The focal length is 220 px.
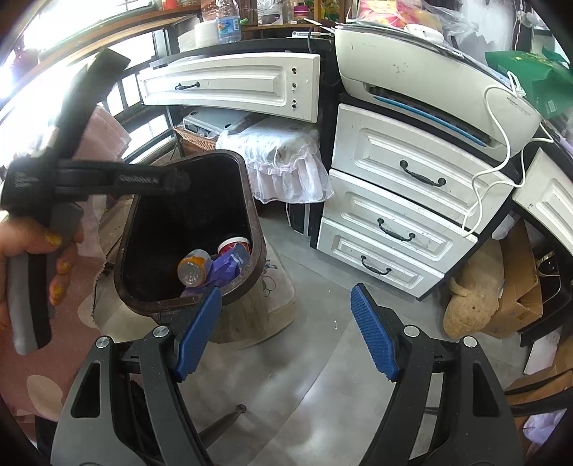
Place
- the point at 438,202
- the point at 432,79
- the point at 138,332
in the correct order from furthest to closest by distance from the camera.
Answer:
the point at 138,332
the point at 438,202
the point at 432,79

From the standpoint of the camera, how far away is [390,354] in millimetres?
67

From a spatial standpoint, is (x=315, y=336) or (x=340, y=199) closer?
(x=340, y=199)

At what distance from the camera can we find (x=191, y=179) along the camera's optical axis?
1.336ft

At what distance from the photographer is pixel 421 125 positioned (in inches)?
13.31

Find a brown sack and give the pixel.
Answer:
[473,301]

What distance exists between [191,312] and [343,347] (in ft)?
2.278

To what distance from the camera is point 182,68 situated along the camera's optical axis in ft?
1.455

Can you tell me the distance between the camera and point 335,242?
0.713m

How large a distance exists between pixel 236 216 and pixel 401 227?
0.412 metres

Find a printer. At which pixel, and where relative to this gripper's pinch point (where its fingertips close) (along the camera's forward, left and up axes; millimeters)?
[430,75], offset (99, -226, 286)

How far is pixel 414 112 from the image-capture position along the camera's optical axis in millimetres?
310

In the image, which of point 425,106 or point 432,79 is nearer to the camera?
point 432,79

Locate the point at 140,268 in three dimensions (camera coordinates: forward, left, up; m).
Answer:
(0.287, 0.230, -0.056)

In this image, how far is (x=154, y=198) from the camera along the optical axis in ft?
1.244

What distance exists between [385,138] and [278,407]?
0.785 m

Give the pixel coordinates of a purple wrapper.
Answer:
(229, 267)

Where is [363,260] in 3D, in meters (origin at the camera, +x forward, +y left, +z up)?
(0.681, -0.245, -0.089)

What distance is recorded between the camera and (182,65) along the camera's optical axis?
43.5cm

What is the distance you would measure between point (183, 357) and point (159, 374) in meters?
0.013
